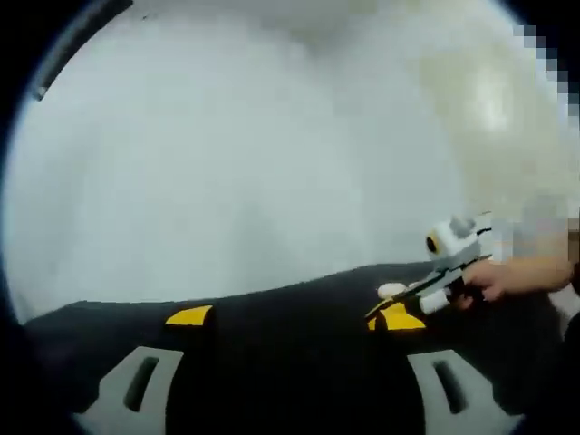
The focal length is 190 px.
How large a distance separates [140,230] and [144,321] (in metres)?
0.28

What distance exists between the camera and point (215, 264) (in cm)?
52.3

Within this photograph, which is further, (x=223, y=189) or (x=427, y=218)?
(x=427, y=218)

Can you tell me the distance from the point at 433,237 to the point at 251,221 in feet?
1.68

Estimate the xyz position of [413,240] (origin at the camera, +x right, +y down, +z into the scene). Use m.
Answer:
(0.506, 0.075, 0.710)

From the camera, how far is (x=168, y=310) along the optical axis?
0.34 meters

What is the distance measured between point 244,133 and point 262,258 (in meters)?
0.45

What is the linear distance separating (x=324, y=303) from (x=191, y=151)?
577 millimetres

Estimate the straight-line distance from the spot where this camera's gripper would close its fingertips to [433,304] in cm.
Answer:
15.9

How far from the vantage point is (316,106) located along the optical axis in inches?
32.85

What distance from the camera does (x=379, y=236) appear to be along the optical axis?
0.86 metres

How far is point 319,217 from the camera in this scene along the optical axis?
0.74 meters

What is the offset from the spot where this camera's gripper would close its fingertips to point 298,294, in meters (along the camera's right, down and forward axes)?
(0.010, 0.139, 0.366)

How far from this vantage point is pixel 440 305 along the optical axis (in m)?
0.15

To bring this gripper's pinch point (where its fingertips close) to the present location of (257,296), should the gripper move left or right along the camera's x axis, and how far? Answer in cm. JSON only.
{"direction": "left", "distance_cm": 10.2}

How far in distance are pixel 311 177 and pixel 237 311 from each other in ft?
1.86

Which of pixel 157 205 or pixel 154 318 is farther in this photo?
pixel 157 205

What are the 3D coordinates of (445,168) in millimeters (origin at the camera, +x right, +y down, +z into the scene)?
(588, -217, 561)

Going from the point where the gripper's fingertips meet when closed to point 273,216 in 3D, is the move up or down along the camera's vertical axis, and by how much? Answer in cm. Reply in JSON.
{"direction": "up", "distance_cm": 7.4}

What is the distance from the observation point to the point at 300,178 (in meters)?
0.72

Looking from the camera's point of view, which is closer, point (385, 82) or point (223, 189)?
point (223, 189)

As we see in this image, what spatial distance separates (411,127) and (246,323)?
36.45 inches

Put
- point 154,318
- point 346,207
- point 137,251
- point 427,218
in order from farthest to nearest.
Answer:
1. point 346,207
2. point 427,218
3. point 137,251
4. point 154,318

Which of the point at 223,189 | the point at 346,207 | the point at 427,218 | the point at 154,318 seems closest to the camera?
the point at 154,318

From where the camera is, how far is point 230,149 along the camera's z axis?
59.0cm

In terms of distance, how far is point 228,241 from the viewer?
555mm

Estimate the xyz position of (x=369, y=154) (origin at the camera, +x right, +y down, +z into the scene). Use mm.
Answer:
(368, -344, 868)
